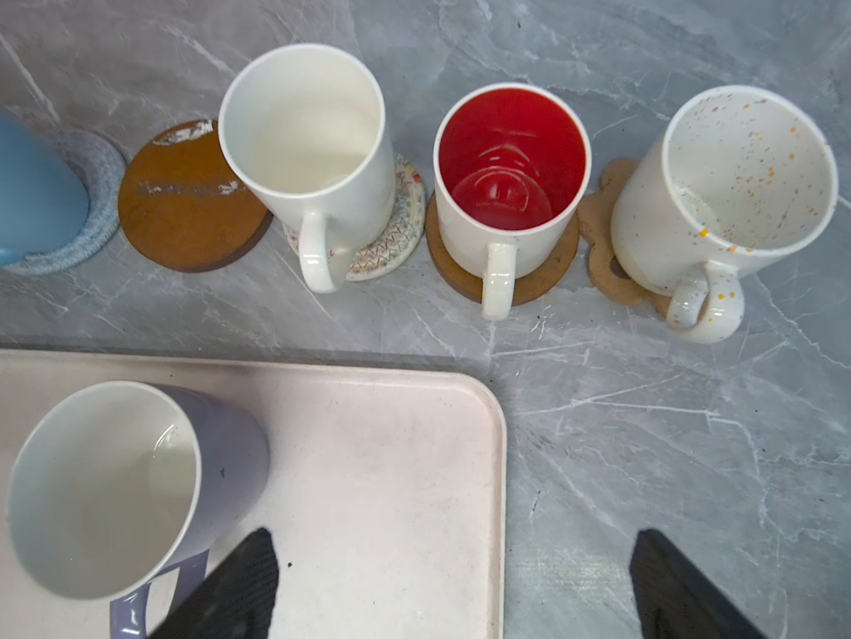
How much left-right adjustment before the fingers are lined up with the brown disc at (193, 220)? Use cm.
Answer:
18.6 cm to the left.
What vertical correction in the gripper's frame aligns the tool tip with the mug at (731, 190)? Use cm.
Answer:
2.5 cm up.
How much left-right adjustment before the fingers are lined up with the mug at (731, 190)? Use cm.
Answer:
18.2 cm to the right.
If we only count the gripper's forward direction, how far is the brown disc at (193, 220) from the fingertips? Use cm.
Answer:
23.7 cm.
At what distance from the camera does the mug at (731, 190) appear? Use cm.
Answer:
28.3 cm.
